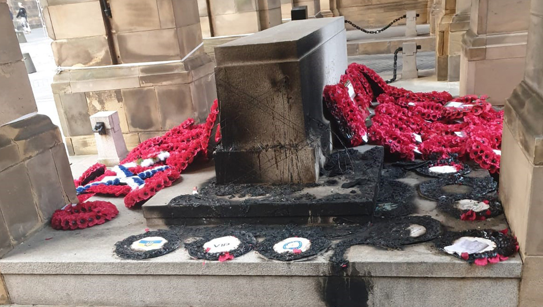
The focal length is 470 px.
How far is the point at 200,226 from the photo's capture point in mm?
3192

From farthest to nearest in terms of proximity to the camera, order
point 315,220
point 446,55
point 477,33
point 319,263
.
point 446,55 > point 477,33 > point 315,220 > point 319,263

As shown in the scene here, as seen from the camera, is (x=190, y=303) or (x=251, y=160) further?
(x=251, y=160)

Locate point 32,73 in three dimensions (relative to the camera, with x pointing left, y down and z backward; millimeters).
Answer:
(7180, -2405, -14029)

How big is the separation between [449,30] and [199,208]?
18.7 feet

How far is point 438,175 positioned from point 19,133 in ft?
9.89

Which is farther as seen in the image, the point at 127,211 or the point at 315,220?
the point at 127,211

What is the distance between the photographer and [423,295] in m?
2.53

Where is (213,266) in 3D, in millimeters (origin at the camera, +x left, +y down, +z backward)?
(333, 651, -2695)

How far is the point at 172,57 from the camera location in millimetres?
5632

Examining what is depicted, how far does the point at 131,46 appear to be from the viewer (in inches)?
224

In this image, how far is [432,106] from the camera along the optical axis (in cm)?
509

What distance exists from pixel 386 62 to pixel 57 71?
6754 mm

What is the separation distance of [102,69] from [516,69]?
478cm

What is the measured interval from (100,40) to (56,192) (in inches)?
110

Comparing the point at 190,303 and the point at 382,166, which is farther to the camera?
the point at 382,166

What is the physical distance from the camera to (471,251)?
246cm

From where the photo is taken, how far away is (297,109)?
3.23 meters

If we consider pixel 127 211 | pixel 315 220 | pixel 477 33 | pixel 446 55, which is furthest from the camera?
pixel 446 55

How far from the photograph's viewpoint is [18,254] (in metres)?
3.04

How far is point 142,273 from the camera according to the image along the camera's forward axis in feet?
9.17

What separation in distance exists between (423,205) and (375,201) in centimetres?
31

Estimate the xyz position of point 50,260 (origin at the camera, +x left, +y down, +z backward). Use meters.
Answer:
(1.38, 0.67, -2.92)
